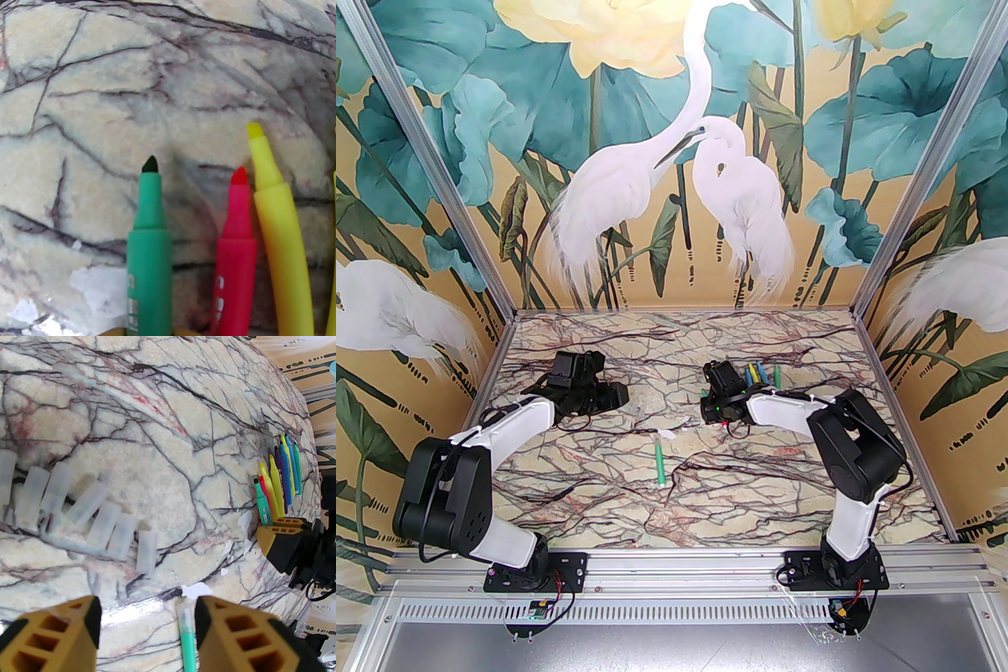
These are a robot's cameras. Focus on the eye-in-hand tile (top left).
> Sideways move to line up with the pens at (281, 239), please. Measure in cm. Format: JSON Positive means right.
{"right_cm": 4.5}
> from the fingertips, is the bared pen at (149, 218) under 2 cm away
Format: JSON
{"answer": false}
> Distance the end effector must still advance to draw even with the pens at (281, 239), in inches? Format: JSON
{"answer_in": 0.4}
